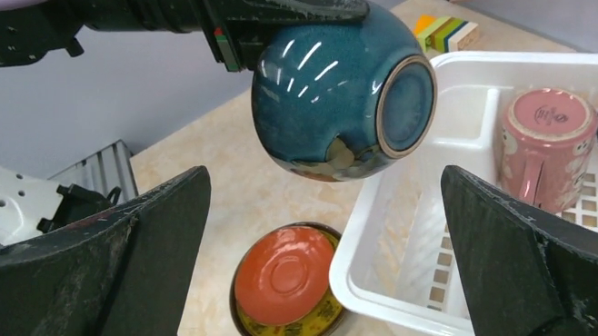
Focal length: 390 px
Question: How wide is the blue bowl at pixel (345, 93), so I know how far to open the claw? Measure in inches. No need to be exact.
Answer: approx. 4 inches

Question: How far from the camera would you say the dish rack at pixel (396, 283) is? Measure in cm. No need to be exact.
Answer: approx. 41 centimetres

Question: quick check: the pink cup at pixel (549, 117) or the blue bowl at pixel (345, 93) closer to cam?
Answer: the blue bowl

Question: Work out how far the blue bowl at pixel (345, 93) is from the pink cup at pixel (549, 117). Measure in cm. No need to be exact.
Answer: approx. 28 centimetres

